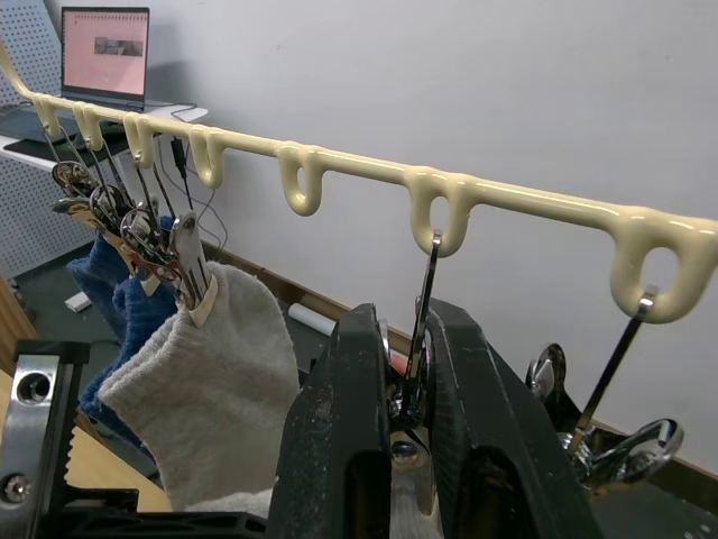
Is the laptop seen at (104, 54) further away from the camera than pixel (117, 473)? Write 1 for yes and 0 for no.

1

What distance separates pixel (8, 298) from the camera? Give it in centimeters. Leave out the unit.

51.2

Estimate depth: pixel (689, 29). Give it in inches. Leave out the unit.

24.0

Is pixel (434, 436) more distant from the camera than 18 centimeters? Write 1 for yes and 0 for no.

0

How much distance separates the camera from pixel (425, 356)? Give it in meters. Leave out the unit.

0.084

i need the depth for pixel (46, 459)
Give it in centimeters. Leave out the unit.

12.2

